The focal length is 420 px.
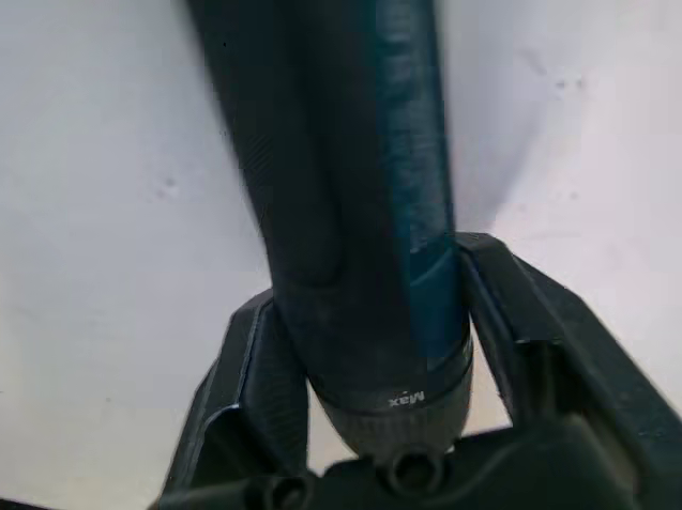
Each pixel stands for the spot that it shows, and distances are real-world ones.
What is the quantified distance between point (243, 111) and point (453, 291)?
0.05m

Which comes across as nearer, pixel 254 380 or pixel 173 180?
pixel 254 380

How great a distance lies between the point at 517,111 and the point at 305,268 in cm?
5.8

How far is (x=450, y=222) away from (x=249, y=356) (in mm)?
41

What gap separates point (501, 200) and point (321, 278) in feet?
0.18

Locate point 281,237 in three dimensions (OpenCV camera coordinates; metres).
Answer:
(-0.010, -0.003, 0.069)

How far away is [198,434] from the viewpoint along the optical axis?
0.06 meters

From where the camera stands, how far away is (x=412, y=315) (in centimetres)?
7.2

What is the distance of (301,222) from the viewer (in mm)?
65

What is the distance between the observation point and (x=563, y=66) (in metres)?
0.08

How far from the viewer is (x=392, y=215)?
6.4 cm

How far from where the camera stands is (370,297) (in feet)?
0.23

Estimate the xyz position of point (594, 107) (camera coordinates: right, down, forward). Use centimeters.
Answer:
(5.4, -3.2, 8.8)

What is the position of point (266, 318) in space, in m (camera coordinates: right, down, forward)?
(-0.014, 0.012, 0.078)

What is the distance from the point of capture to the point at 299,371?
8.3cm

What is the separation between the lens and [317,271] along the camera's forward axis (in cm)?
6.9

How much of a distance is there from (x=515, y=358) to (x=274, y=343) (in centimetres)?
4.1

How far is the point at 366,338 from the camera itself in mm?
73

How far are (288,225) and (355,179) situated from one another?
0.01m
